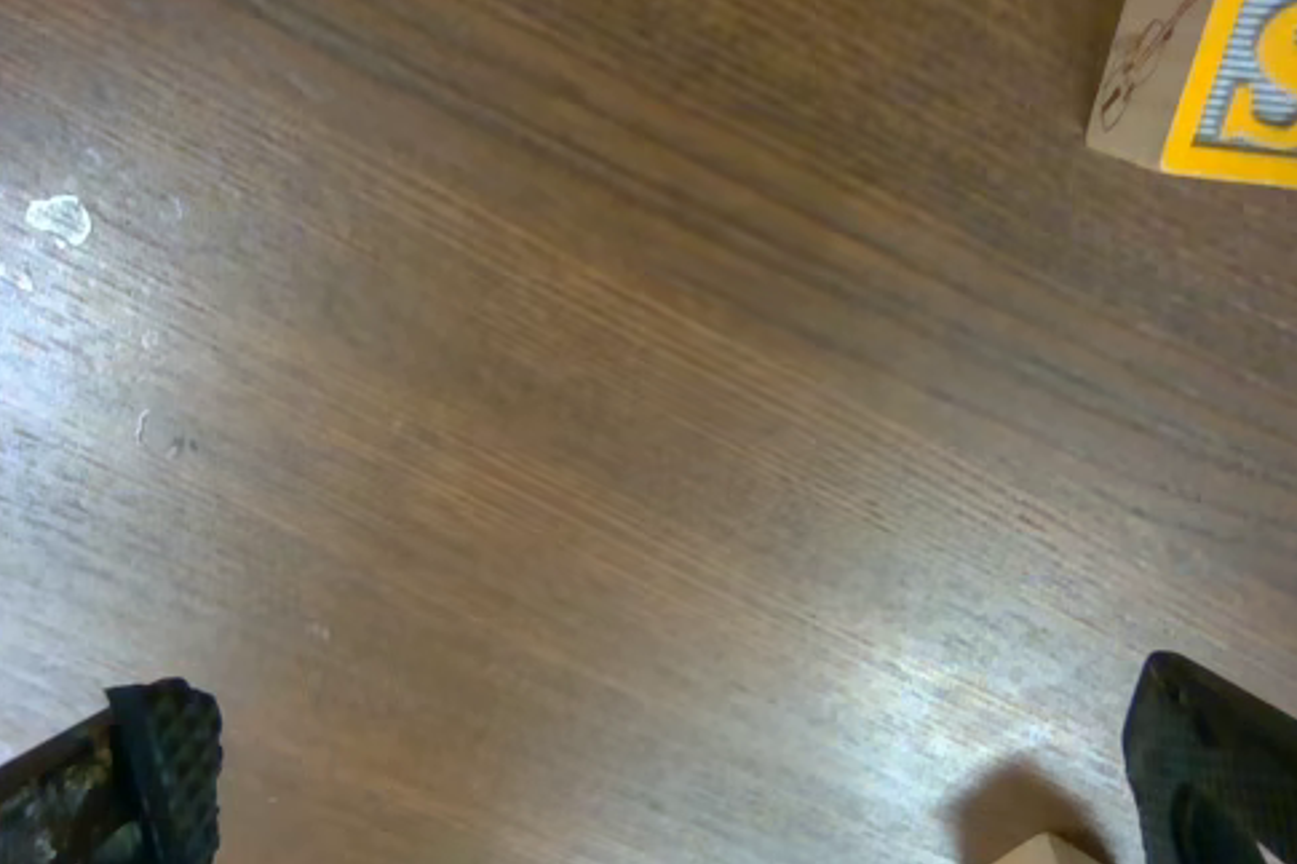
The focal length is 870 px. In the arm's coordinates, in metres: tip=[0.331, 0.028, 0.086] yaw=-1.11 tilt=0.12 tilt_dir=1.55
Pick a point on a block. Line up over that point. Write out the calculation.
Block: at (1276, 36)
Going straight down, the gripper lands at: (692, 401)
Offset right in the picture ≈ 0.080 m
Offset up in the picture ≈ 0.071 m
Picture right, in the arm's axes = (cos(yaw), sin(yaw)) = (cos(-1.11), sin(-1.11)) = (0.445, -0.896)
Picture up, in the arm's axes = (-sin(yaw), cos(yaw)) = (0.896, 0.445)
Move = offset right * picture right + offset up * picture up = 0.080 * (0.445, -0.896) + 0.071 * (0.896, 0.445) = (0.099, -0.040) m
Target = tip + move = (0.331, 0.028) + (0.099, -0.040) = (0.430, -0.012) m
Distance to move = sqrt(0.099^2 + (-0.040)^2) = 0.107 m
Lined up to begin with (within 0.02 m)? 0.107 >= 0.02, so no
